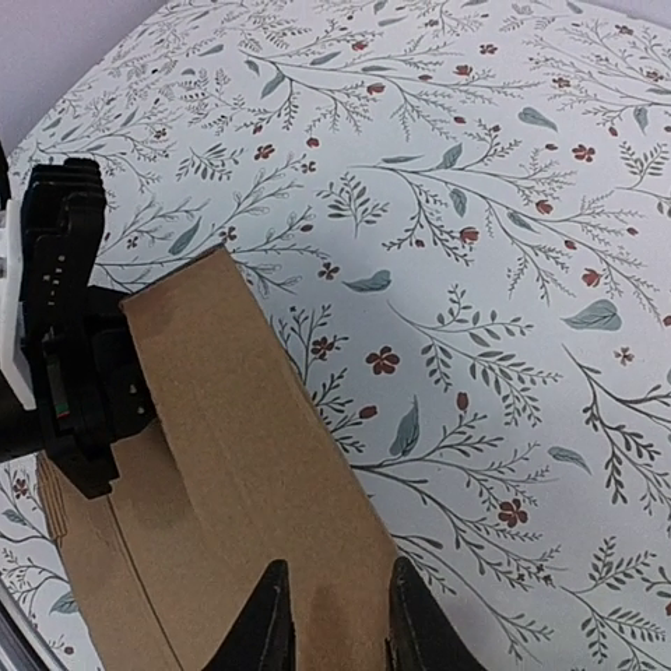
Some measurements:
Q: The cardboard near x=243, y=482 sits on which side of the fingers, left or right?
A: Left
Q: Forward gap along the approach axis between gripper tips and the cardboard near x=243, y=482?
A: 4.5 centimeters
